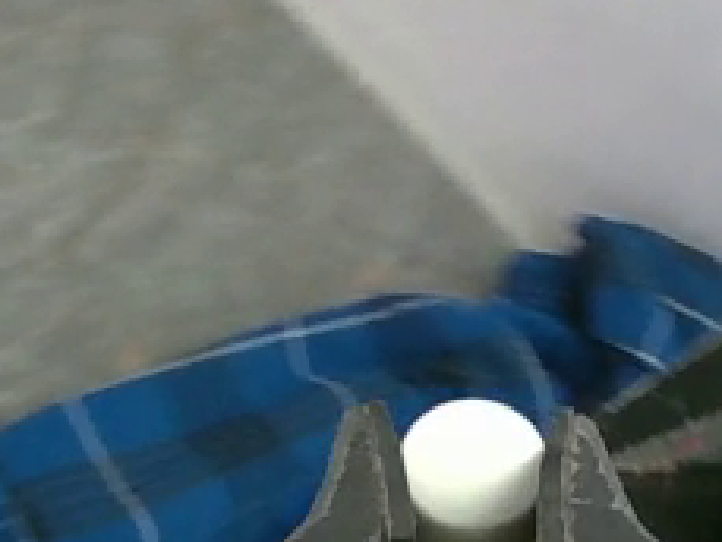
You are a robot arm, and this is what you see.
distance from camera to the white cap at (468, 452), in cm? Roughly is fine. The depth is 12 centimetres.
